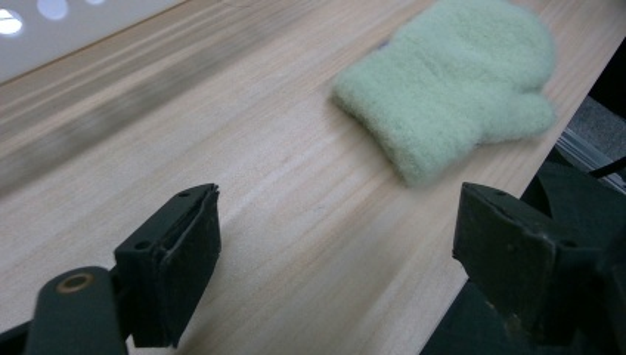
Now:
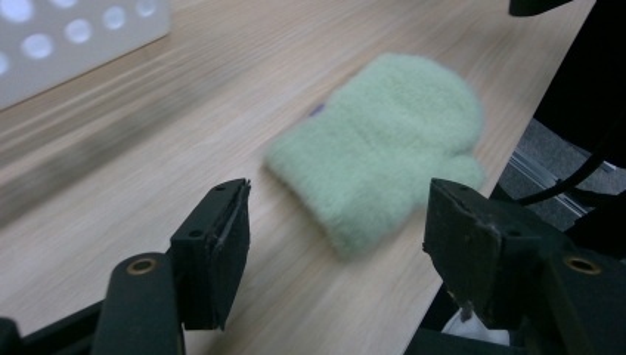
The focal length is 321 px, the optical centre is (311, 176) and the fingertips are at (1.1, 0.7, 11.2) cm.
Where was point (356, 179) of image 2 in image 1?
[424, 107]
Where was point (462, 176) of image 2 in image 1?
[531, 113]
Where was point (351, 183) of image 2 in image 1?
[420, 110]
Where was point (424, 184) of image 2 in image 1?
[493, 115]
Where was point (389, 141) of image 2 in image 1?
[456, 73]
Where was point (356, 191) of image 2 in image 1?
[425, 117]
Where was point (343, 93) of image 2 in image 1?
[409, 28]
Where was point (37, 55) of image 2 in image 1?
out of view
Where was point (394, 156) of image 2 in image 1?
[462, 87]
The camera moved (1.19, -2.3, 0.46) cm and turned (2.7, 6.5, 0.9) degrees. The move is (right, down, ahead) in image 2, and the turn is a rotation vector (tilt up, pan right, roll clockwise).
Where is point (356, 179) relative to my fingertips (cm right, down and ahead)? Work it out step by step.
In image 1: (424, 107)
Lens distortion: small
Corrected for the turn = (424, 107) rotated by (-2.7, -6.5, -0.9) degrees = (383, 123)
Parallax in y = 123 − 179 = -56 px
Pixels from centre = 123 − 176 = -53 px
Depth = (focal length × move down − pixels from centre × move ahead) ÷ parallax = (321 × (-2.3) − (-53) × 0.46) ÷ (-56) = (-738.3 − (-24.38)) ÷ (-56) = -713.92 ÷ (-56) = 12.7 cm
Right of the camera = (x − centre x) × depth ÷ focal length = (356 − 311) × 12.7 ÷ 321 = 1.8 cm
Down from the camera = (y − centre y) × depth ÷ focal length = (179 − 176) × 12.7 ÷ 321 = 0.1 cm
Offset = (right, down, depth) − fingertips = (1.8, 0.1, 12.7) − (1.1, 0.7, 11.2) = (0.7, -0.6, 1.5) cm
If I closed now, would that point be between the fingertips? no
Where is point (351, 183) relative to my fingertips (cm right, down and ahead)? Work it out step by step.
In image 1: (420, 110)
Lens distortion: small
Corrected for the turn = (420, 110) rotated by (-2.7, -6.5, -0.9) degrees = (379, 126)
Parallax in y = 126 − 183 = -57 px
Pixels from centre = 126 − 176 = -50 px
Depth = (focal length × move down − pixels from centre × move ahead) ÷ parallax = (321 × (-2.3) − (-50) × 0.46) ÷ (-57) = (-738.3 − (-23)) ÷ (-57) = -715.3 ÷ (-57) = 12.5 cm
Right of the camera = (x − centre x) × depth ÷ focal length = (351 − 311) × 12.5 ÷ 321 = 1.6 cm
Down from the camera = (y − centre y) × depth ÷ focal length = (183 − 176) × 12.5 ÷ 321 = 0.3 cm
Offset = (right, down, depth) − fingertips = (1.6, 0.3, 12.5) − (1.1, 0.7, 11.2) = (0.5, -0.4, 1.3) cm
If I closed now, would that point be between the fingertips? maybe
